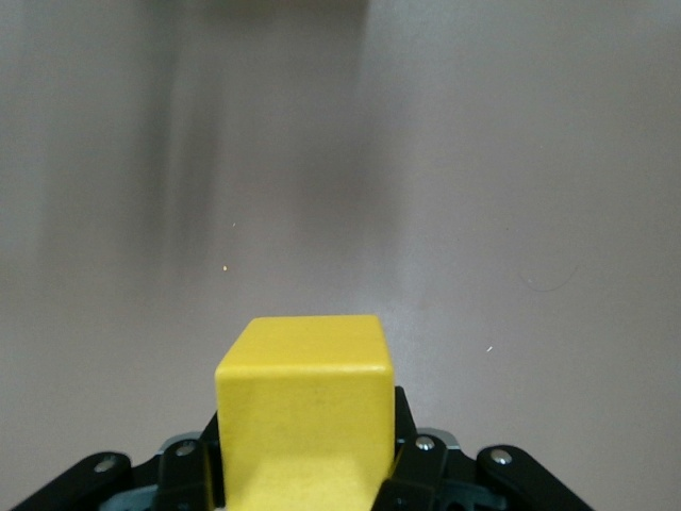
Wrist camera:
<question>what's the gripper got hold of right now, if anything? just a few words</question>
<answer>a yellow block</answer>
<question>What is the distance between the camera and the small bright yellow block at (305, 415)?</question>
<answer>The small bright yellow block at (305, 415) has a depth from the camera of 116 millimeters.</answer>
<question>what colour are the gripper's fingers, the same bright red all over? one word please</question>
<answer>black</answer>
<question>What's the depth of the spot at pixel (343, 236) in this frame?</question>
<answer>The spot at pixel (343, 236) lies at roughly 407 millimeters from the camera.</answer>
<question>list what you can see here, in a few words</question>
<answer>yellow block, black gripper fingers, screws, grey surface</answer>
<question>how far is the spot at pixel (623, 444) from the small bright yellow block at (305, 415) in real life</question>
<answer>The real-world distance between the small bright yellow block at (305, 415) and the spot at pixel (623, 444) is approximately 433 millimeters.</answer>
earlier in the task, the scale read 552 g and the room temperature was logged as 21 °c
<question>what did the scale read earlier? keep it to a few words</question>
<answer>552 g</answer>
